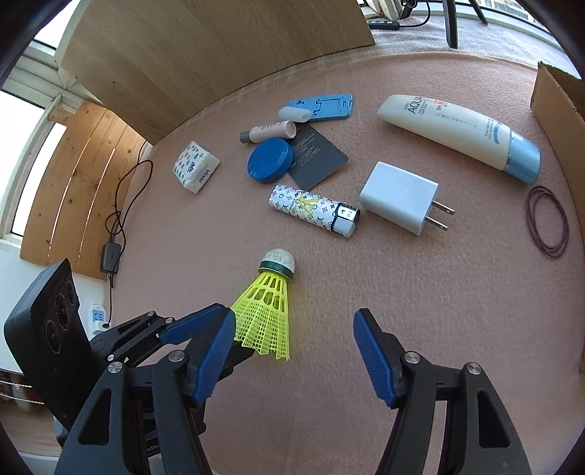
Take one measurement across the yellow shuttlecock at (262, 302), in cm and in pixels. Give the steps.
Physical size ≈ 3.6 cm
Endpoints: (235, 301), (287, 304)
Size in pixels = √((287 - 235)² + (304 - 301)²) = 52 px
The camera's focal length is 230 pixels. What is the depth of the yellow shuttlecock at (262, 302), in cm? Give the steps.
Depth = focal length · physical size / size in pixels = 230 · 3.6 / 52 = 15.9 cm
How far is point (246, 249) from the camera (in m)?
0.211
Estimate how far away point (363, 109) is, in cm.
18.2
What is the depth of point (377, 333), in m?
0.092
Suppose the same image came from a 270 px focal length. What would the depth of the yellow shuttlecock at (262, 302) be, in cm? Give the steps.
Depth = focal length · physical size / size in pixels = 270 · 3.6 / 52 = 18.7 cm
